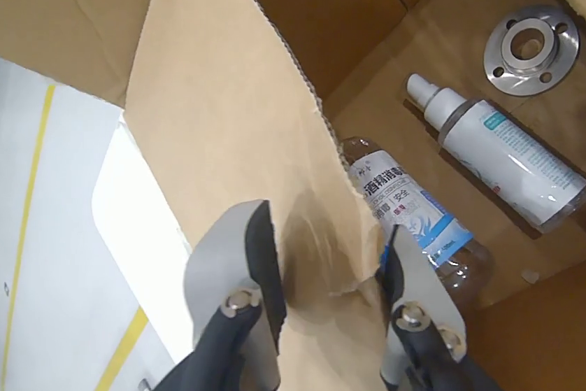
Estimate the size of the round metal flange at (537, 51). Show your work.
Actual size ≈ 5.8 cm
Edges: (484, 51), (578, 51)
Size in the image = 578 - 484 = 94 px
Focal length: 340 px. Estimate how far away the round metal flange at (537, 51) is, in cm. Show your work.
Distance from the camera = focal length * actual size / size in the image = 340 * 5.8 / 94 = 21.0 cm
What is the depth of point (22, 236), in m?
2.499
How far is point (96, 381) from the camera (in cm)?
215.9
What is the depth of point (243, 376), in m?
0.082
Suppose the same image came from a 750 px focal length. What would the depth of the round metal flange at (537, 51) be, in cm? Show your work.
Distance from the camera = focal length * actual size / size in the image = 750 * 5.8 / 94 = 46.3 cm
